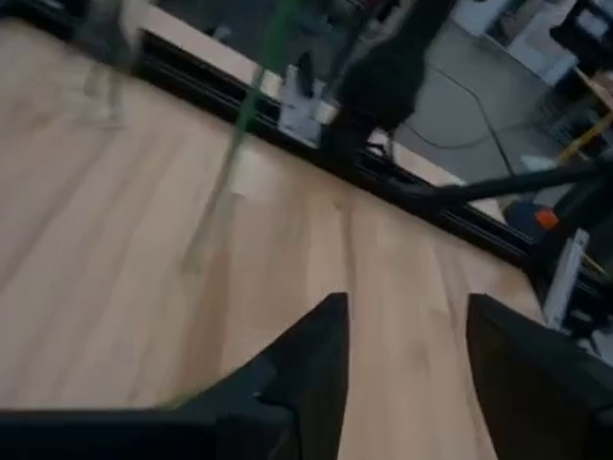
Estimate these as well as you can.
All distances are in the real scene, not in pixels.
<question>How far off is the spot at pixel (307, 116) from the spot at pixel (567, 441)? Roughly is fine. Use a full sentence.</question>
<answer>The Euclidean distance from the spot at pixel (567, 441) to the spot at pixel (307, 116) measures 60 cm.</answer>
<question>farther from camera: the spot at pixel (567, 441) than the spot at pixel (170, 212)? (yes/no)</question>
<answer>No.</answer>
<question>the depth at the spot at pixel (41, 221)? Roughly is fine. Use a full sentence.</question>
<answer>The z-distance from the camera to the spot at pixel (41, 221) is 36 cm.</answer>
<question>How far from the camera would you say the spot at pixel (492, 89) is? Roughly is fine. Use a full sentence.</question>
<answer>From the viewpoint of this photo, the spot at pixel (492, 89) is 489 cm away.</answer>
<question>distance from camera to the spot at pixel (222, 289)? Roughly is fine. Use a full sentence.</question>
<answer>The estimated depth of the spot at pixel (222, 289) from the camera is 40 cm.</answer>
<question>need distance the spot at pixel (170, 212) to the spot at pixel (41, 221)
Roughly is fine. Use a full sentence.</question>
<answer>The vector from the spot at pixel (170, 212) to the spot at pixel (41, 221) has a length of 10 cm.</answer>
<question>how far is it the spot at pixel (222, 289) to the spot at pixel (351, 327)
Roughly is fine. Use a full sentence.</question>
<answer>The 3D distance between the spot at pixel (222, 289) and the spot at pixel (351, 327) comes to 13 cm.</answer>
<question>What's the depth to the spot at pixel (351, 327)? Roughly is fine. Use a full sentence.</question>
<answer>The range from the camera to the spot at pixel (351, 327) is 44 cm.</answer>
